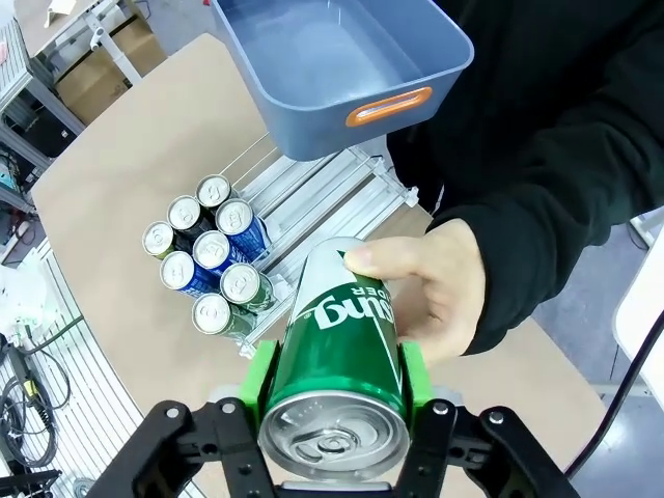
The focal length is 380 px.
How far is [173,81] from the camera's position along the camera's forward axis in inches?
28.99

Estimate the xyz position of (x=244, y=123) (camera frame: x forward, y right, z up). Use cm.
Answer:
(68.5, -16.8, 26.4)

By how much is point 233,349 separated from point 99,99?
172.2 centimetres

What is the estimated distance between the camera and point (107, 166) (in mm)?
693

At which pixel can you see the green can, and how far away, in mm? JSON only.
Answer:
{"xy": [342, 354], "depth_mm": 113}

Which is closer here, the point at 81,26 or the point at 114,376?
the point at 114,376

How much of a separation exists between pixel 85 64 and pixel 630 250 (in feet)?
9.724

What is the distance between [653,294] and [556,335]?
968 millimetres

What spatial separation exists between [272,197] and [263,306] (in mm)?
207

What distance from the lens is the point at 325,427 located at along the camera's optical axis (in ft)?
0.340

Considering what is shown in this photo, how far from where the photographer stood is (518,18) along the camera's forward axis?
325 mm

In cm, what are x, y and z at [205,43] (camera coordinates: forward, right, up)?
(76.3, -30.0, 52.3)

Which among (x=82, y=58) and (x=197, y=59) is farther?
(x=82, y=58)

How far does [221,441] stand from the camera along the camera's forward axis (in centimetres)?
8.9

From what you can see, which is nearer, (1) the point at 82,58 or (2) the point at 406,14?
(2) the point at 406,14

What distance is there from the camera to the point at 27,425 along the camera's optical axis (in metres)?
0.681

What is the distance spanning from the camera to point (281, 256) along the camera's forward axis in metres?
0.606

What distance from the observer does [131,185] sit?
674mm
